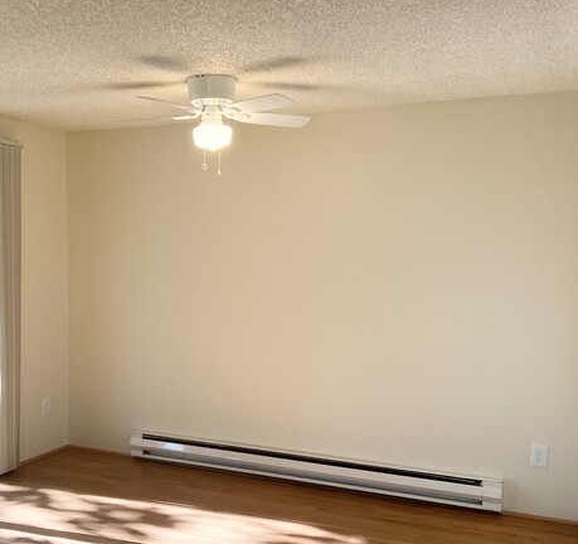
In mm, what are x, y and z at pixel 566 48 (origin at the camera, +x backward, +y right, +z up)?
(-3026, 1183, 951)

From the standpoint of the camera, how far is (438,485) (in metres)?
4.07

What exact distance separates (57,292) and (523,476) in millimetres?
3502

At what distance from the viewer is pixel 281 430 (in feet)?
15.2

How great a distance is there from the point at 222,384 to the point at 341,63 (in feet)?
7.98

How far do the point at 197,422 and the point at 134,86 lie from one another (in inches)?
92.6

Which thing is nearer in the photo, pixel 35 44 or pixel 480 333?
pixel 35 44

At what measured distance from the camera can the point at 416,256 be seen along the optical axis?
166 inches

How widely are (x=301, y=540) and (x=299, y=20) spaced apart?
2.53 metres

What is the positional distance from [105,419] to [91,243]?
1.33 m

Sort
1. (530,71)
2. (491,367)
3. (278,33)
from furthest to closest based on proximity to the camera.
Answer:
(491,367) > (530,71) > (278,33)

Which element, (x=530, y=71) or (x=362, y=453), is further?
(x=362, y=453)

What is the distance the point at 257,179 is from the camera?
183 inches

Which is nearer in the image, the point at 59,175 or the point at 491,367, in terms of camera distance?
the point at 491,367

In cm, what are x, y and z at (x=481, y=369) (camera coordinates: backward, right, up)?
(-405, 113, -57)

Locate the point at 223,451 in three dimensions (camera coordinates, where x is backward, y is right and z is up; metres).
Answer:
(-4.69, -0.45, -1.22)

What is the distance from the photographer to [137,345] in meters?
5.10

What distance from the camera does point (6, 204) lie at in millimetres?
4614

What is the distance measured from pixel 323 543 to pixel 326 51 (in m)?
2.42

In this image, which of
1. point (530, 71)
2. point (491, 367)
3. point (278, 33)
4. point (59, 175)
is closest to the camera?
point (278, 33)

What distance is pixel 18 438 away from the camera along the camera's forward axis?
4.74m

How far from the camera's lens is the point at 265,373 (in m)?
4.67

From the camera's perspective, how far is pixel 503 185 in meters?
3.99
